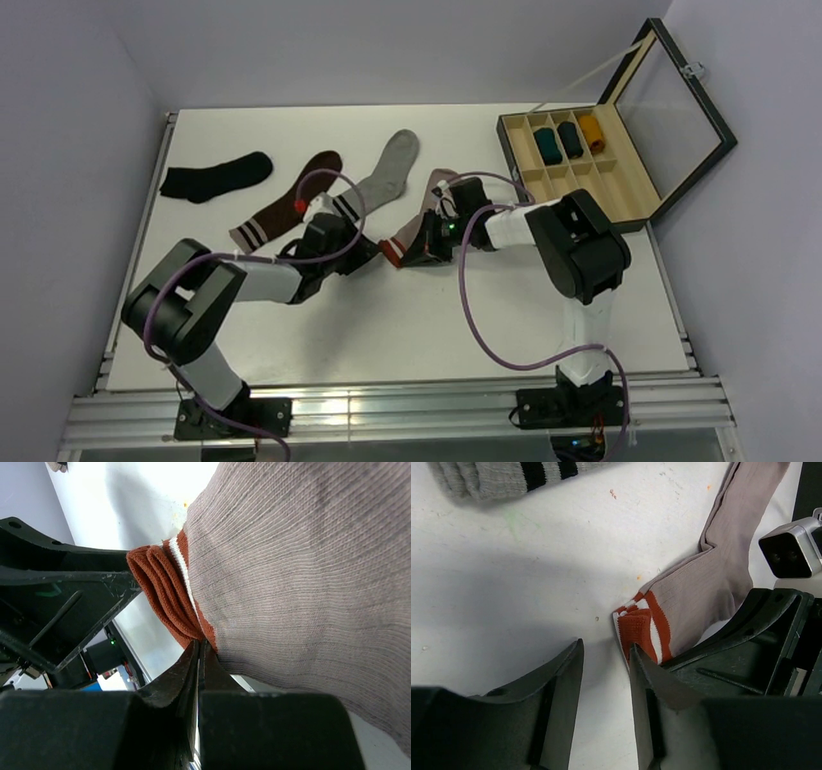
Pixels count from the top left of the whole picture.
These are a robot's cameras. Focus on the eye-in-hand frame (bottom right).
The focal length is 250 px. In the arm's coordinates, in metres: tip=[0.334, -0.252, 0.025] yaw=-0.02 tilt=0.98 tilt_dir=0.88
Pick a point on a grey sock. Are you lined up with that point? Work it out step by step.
Grey sock: at (494, 478)
Where the gripper would land if lowered vertically: (591, 642)
Offset right in the picture ~ -0.059 m
Offset up in the picture ~ 0.078 m
Picture right, in the arm's axes = (cos(yaw), sin(yaw)) = (cos(-0.02), sin(-0.02)) = (1.000, -0.020)
Picture up, in the arm's axes = (-sin(yaw), cos(yaw)) = (0.020, 1.000)
Move = offset right * picture right + offset up * picture up = -0.059 * (1.000, -0.020) + 0.078 * (0.020, 1.000) = (-0.057, 0.079) m
New position = tip + move = (0.334, -0.252) + (-0.057, 0.079) = (0.277, -0.173) m
Length of the move = sqrt((-0.057)**2 + 0.079**2) = 0.097 m
Lined up (within 0.02 m)? 0.097 >= 0.02, so no
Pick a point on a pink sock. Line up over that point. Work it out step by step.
Pink sock: at (713, 577)
Where the gripper would land if lowered vertically: (591, 642)
Offset right in the picture ~ 0.131 m
Offset up in the picture ~ 0.040 m
Picture right, in the arm's axes = (cos(yaw), sin(yaw)) = (cos(-0.02), sin(-0.02)) = (1.000, -0.020)
Picture up, in the arm's axes = (-sin(yaw), cos(yaw)) = (0.020, 1.000)
Move = offset right * picture right + offset up * picture up = 0.131 * (1.000, -0.020) + 0.040 * (0.020, 1.000) = (0.132, 0.037) m
New position = tip + move = (0.334, -0.252) + (0.132, 0.037) = (0.466, -0.215) m
Length of the move = sqrt(0.132**2 + 0.037**2) = 0.137 m
Already lined up (within 0.02 m)? 0.137 >= 0.02, so no
